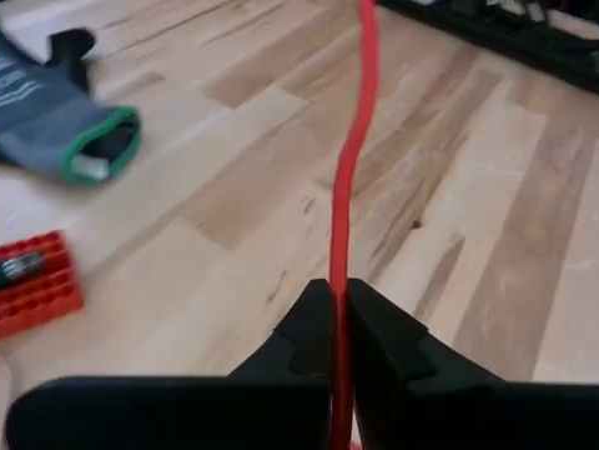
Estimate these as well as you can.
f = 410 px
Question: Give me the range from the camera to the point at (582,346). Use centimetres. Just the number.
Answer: 23.4

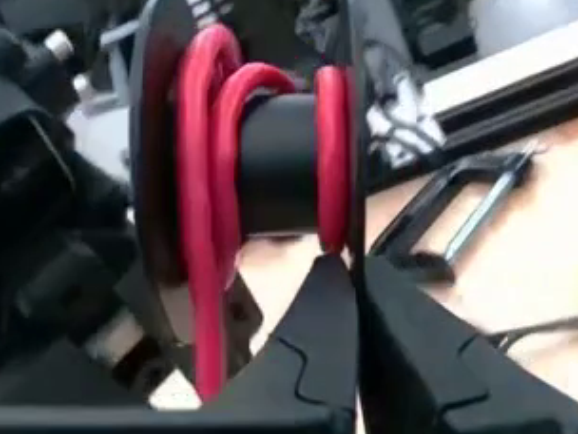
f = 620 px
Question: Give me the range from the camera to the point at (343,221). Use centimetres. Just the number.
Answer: 10.9

